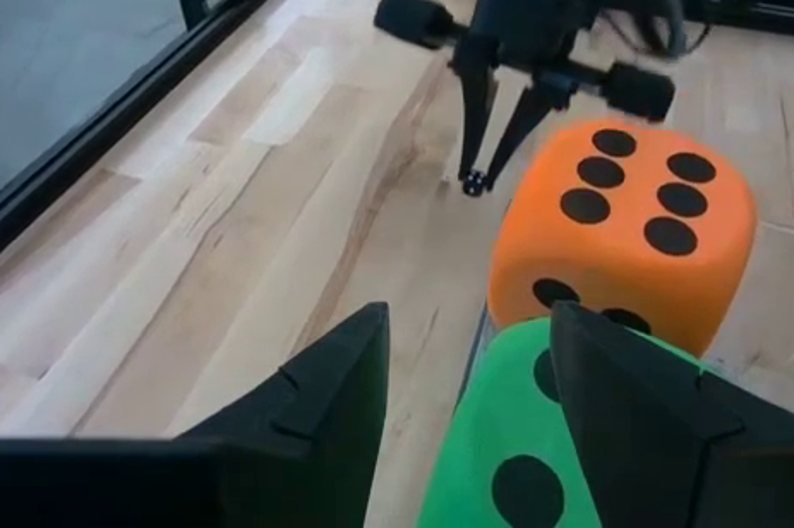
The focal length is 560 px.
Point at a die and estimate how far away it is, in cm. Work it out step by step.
Position in the image: (630, 222)
Endpoints: (504, 217), (750, 251)
Apparent size = sqrt((750 - 504)^2 + (251 - 217)^2) = 248 px
True size: about 8.1 cm
Distance = focal length * true size / apparent size = 560 * 8.1 / 248 = 18.3 cm
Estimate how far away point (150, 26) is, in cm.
245.8
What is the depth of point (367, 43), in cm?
56.9
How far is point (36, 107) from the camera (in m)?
2.059
